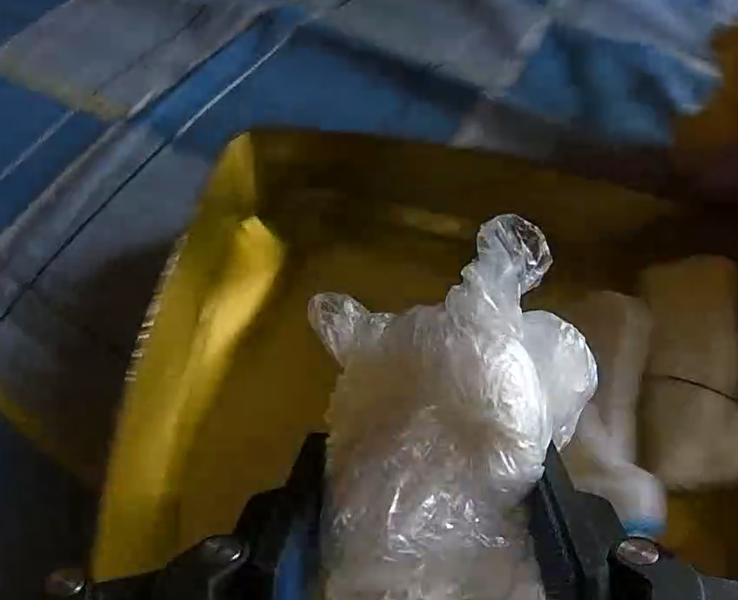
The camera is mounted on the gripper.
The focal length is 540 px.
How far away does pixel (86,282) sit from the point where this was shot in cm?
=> 21.4cm
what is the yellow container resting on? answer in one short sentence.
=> the yellow container is on a blue and grey patterned cloth.
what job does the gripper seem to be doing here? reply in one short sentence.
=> it seems to be moving a clear plastic-wrapped item into or out of a yellow container.
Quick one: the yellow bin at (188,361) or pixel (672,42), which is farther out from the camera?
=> Pixel (672,42)
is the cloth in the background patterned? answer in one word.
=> yes
